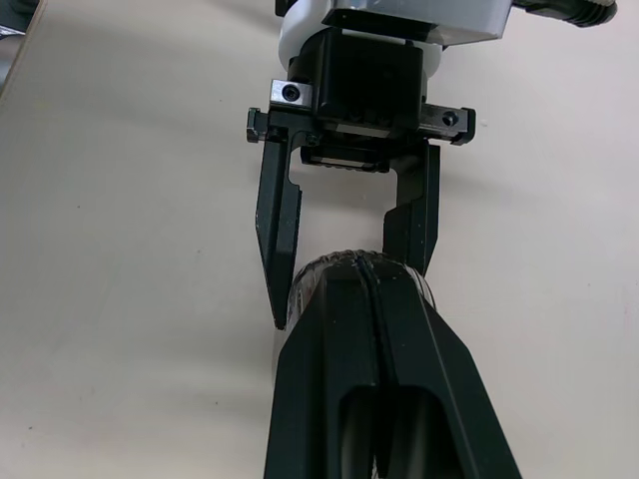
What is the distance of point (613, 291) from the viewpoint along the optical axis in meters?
0.24

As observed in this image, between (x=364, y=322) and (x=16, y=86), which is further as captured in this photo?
(x=16, y=86)

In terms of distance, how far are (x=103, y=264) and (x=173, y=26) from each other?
0.468ft

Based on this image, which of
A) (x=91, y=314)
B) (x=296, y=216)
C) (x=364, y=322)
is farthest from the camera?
(x=91, y=314)

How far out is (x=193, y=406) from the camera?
19.1 cm

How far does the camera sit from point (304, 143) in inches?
5.83

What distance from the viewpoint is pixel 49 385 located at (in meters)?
0.18

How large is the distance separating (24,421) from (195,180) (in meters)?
0.14

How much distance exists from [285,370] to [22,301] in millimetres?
188

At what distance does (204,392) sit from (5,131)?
0.17 m

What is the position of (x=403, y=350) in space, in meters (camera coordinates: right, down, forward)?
(0.013, 0.018, 0.062)

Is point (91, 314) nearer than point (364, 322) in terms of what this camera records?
No

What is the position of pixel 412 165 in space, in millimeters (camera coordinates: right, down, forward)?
(37, -31, 160)

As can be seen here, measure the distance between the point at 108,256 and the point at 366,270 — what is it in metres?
0.17

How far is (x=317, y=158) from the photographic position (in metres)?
0.17

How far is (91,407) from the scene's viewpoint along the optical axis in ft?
0.60

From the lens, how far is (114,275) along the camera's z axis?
0.645 feet

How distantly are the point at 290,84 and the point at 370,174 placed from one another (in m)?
0.10

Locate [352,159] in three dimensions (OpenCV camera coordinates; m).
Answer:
(0.014, -0.036, 0.171)

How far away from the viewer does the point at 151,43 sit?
221 mm

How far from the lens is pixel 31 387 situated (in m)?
0.18

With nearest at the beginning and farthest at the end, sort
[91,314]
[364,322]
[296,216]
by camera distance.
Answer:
[364,322] → [296,216] → [91,314]

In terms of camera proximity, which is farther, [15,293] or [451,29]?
[15,293]
